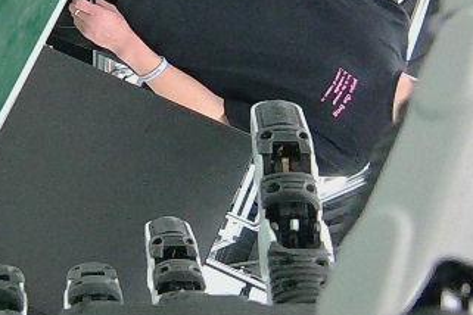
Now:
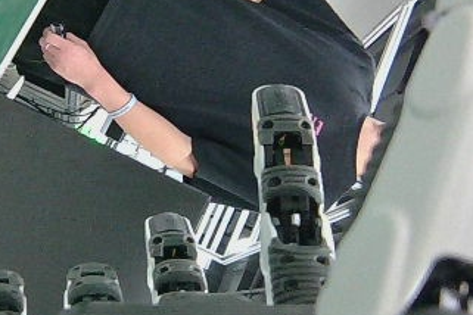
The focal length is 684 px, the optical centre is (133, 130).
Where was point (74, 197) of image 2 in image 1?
[123, 148]
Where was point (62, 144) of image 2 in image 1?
[109, 96]
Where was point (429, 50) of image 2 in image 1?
on the gripper
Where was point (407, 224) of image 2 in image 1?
on the gripper
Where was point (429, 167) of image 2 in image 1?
on the gripper
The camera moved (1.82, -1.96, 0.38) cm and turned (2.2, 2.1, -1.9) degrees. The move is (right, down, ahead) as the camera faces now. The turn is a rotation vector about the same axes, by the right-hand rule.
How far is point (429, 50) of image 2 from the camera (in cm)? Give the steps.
Match in image 1: it moves with the camera, so can't triangulate
Depth by eye ≈ 7.8 cm
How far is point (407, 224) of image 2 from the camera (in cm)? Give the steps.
Match in image 1: it moves with the camera, so can't triangulate
Depth by eye ≈ 7.0 cm
